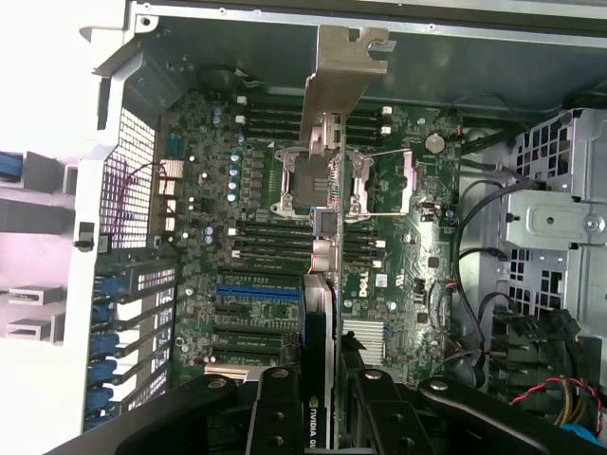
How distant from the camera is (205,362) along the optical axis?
0.39m

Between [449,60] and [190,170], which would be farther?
[190,170]

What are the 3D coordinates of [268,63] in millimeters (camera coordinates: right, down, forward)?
(-29, -146, 320)

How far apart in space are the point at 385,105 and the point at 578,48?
0.561 ft

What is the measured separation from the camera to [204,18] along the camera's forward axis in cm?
24.3

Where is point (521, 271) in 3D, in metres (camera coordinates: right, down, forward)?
(0.220, 0.040, 0.372)

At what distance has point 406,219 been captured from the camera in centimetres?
38.6

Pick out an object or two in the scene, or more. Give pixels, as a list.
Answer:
- gpu (338, 95)

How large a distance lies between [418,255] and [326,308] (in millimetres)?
271

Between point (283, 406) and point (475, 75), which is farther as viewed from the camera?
point (475, 75)

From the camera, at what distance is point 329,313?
0.14 m

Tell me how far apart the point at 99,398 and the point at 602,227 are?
1.369 feet

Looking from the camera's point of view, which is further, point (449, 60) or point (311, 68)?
point (311, 68)

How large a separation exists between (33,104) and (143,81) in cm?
22.9

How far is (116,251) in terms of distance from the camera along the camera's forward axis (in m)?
0.30

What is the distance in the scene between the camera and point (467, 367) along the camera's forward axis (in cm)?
37.5

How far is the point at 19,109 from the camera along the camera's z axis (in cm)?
41.6

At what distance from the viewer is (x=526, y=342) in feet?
1.01
